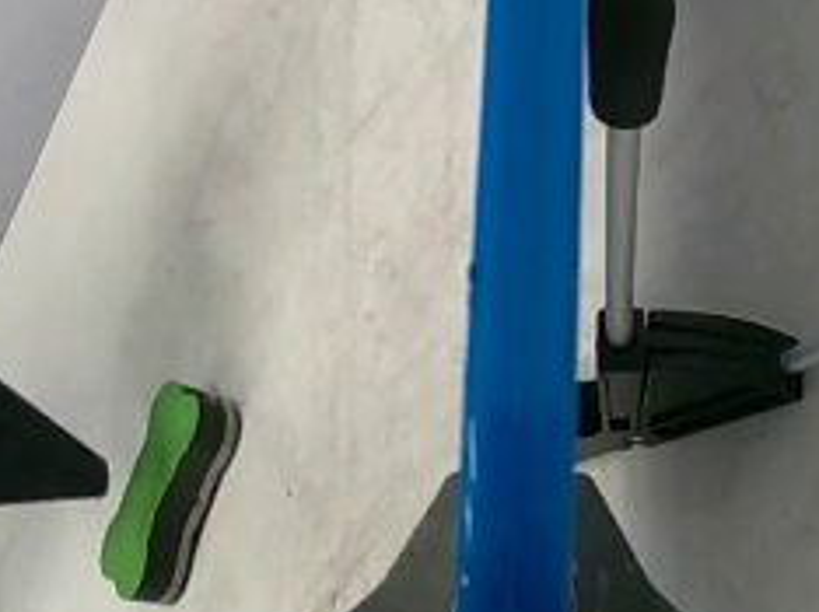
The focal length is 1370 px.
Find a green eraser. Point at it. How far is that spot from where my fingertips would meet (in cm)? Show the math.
Where the fingertips would meet: pixel (516, 509), depth: about 14.9 cm
Green eraser: pixel (194, 431), depth: about 44.9 cm
Forward = object depth - fingertip depth = 44.9 - 14.9 = 30.0 cm
Right of the fingertips: about -10.9 cm
Down from the fingertips: about 1.0 cm
Total distance = sqrt(forward^2 + right^2 + down^2) = sqrt(30.0^2 + (-10.9)^2 + 1.0^2) = 31.9 cm
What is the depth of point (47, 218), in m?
0.71
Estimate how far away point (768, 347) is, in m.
0.27
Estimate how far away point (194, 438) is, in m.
0.45
